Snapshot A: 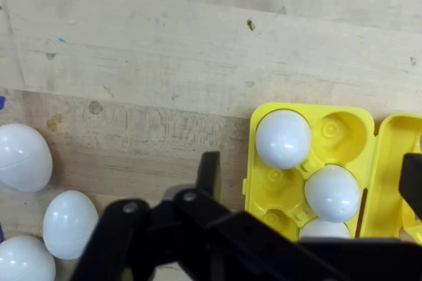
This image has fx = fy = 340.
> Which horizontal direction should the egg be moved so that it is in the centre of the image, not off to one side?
Left
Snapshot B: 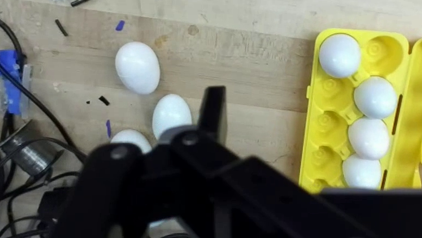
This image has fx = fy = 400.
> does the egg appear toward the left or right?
Left
